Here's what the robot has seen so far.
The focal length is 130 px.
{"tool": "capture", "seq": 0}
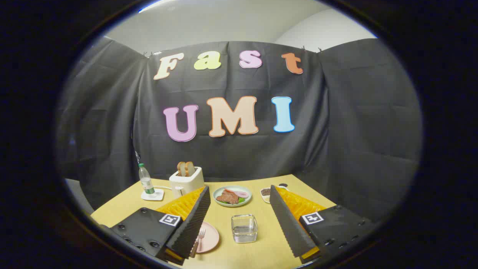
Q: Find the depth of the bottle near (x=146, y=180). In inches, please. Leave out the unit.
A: 19.3
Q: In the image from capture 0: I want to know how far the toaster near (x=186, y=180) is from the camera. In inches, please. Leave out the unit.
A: 19.3
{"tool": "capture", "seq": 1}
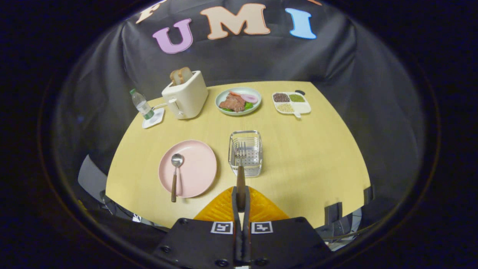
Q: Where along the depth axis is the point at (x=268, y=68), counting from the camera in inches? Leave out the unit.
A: 26.9
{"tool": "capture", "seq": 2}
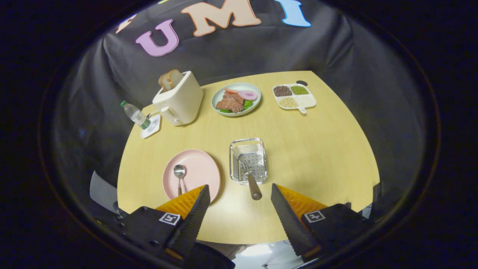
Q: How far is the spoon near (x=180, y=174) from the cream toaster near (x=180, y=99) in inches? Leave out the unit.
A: 11.6
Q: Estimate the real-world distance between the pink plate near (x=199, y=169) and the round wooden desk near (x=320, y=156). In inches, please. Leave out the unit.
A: 14.5
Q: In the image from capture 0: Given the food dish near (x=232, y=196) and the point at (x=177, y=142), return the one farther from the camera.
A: point at (x=177, y=142)
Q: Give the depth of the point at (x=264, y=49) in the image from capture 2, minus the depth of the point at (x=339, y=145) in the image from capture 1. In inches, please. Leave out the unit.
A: 7.6
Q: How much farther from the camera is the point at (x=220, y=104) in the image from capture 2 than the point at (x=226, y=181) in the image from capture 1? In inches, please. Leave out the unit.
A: 6.4
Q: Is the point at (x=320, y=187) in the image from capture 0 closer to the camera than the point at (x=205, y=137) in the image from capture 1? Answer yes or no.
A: no
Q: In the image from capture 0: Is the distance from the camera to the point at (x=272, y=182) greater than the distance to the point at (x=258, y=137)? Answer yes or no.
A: no
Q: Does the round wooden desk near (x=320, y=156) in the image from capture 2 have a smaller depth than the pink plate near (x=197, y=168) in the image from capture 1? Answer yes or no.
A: yes
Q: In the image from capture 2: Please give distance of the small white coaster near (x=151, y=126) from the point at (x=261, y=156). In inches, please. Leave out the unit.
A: 23.0
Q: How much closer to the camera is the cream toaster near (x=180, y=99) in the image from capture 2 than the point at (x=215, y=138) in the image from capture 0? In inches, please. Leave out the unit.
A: 20.4
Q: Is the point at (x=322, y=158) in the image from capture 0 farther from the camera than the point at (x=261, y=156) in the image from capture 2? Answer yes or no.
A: yes
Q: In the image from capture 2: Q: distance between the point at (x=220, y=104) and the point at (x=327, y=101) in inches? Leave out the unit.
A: 18.3
